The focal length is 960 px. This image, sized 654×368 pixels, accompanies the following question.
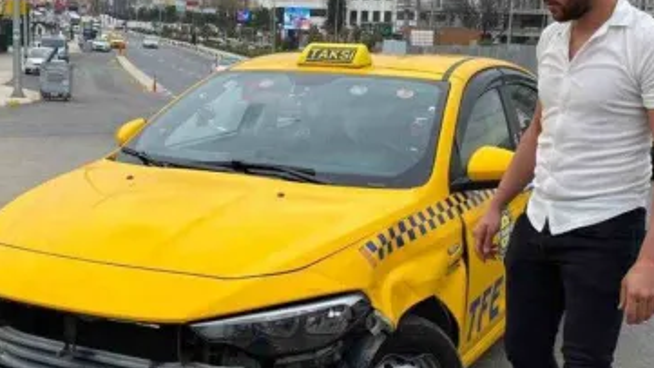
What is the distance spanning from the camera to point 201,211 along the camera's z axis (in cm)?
351

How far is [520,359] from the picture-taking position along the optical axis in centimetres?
340

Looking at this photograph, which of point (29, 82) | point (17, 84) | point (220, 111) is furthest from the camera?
point (29, 82)

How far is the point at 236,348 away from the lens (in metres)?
2.96

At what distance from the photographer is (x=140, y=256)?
3.11 meters

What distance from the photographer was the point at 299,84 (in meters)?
4.73

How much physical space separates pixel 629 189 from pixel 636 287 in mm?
375

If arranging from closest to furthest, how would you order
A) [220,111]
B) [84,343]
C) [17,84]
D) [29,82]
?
[84,343]
[220,111]
[17,84]
[29,82]

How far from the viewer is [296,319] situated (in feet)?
9.88

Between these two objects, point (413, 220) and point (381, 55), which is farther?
point (381, 55)

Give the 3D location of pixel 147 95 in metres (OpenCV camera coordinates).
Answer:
(-6.47, -3.20, 34.41)

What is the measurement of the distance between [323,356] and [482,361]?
2189mm

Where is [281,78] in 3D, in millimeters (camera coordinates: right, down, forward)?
(-229, -529, 4837)

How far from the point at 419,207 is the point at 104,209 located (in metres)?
1.23

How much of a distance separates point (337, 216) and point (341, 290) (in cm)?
42

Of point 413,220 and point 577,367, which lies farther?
point 413,220

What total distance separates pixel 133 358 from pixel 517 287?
1328mm

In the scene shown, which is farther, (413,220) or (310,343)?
(413,220)

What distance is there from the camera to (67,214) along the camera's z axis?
355 centimetres

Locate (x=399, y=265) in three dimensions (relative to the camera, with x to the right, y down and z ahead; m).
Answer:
(0.26, 0.30, 3.53)

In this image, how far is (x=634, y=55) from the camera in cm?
294

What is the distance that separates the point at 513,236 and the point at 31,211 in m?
1.83

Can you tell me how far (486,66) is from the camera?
5089mm
